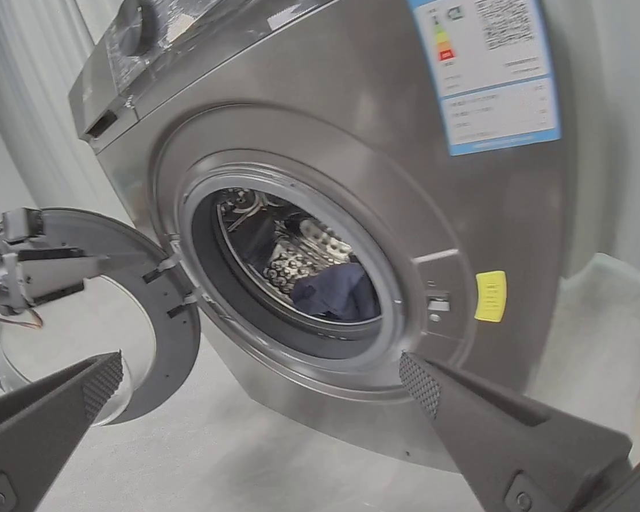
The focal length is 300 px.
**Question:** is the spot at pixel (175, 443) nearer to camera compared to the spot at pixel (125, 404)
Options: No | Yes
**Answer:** No

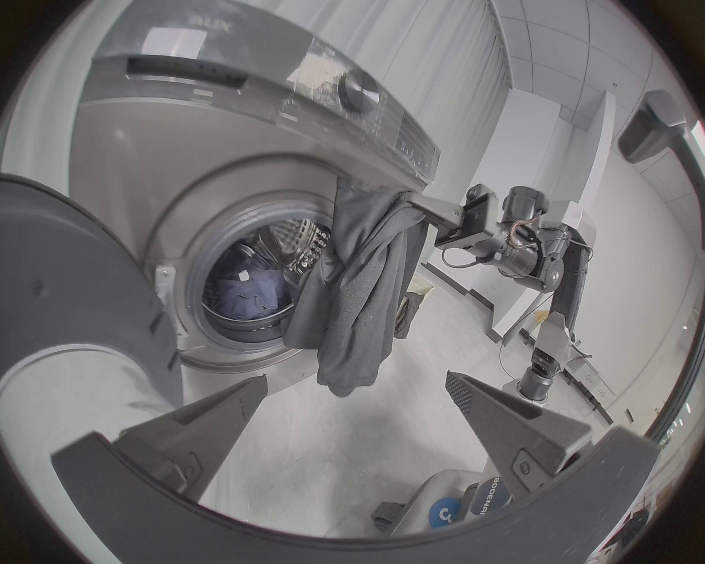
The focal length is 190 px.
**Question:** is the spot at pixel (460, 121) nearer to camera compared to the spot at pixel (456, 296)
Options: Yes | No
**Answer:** Yes

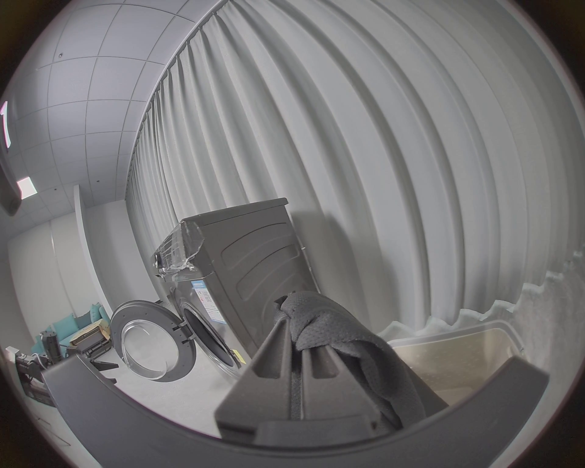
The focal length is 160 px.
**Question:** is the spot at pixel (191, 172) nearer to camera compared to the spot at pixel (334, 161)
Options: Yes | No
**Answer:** No

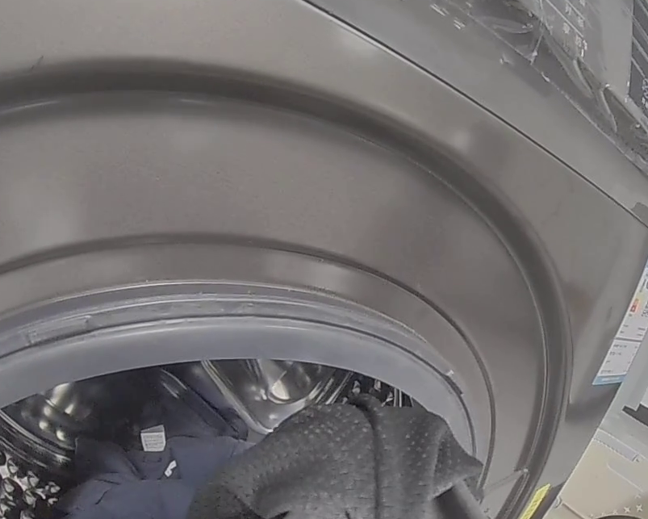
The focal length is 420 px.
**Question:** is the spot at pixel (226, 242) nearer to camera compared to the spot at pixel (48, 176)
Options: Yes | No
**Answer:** No

